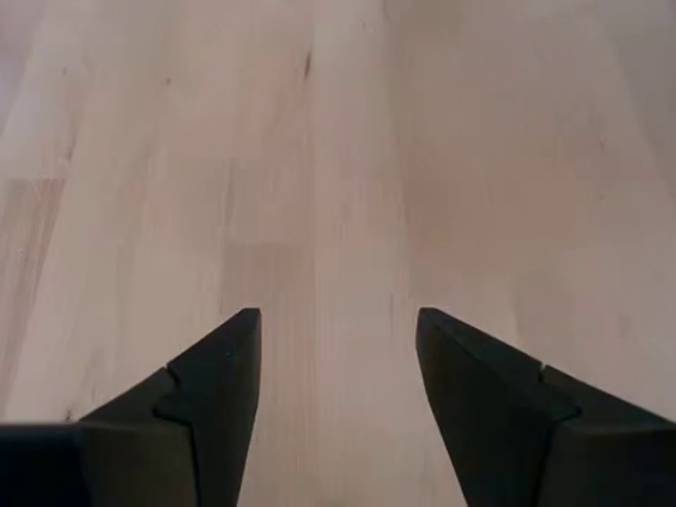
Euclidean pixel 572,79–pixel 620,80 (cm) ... 2.8
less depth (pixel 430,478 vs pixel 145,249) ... pixel 430,478
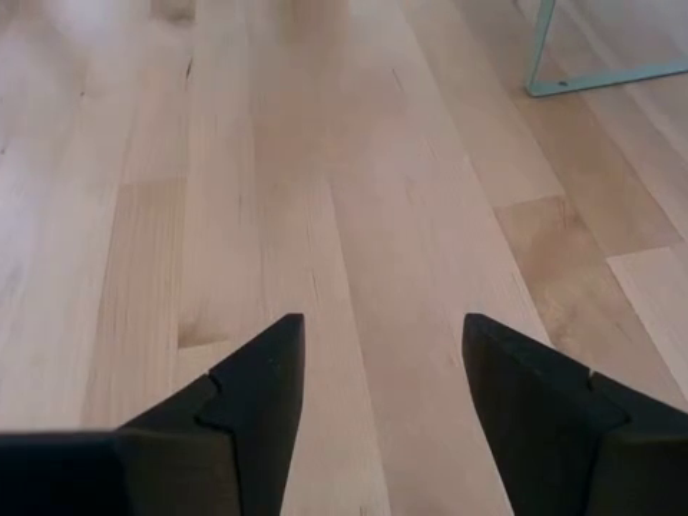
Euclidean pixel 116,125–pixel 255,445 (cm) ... 35.4
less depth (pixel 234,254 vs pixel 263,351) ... pixel 263,351
